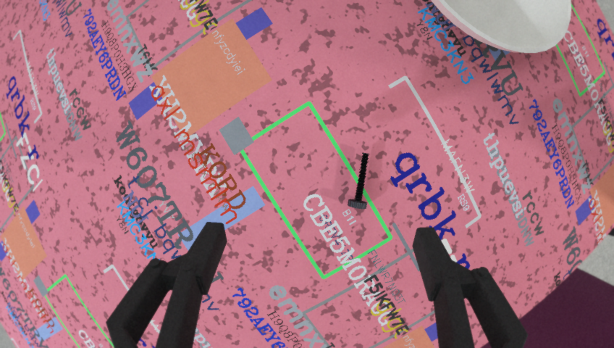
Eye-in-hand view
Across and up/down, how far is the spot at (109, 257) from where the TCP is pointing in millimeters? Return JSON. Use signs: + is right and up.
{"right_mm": -164, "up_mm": -64}
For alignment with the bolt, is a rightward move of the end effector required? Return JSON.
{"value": true}
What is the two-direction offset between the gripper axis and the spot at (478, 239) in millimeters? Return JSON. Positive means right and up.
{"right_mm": 115, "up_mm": -43}
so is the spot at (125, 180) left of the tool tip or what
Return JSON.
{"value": true}
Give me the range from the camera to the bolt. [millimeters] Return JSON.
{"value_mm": 186}
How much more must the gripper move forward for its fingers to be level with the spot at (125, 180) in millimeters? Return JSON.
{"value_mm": 57}
